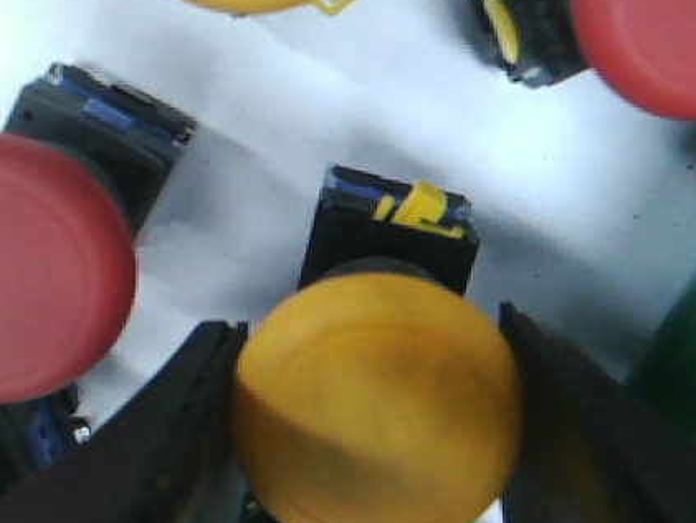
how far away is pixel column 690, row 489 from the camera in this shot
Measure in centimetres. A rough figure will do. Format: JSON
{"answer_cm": 8}

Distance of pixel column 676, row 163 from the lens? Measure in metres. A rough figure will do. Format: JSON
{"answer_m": 0.19}

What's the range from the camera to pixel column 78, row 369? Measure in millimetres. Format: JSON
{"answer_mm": 117}

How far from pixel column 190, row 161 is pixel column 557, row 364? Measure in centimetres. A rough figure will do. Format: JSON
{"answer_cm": 10}

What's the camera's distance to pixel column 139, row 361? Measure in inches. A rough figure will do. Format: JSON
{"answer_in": 8}

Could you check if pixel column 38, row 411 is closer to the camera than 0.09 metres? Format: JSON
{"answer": false}

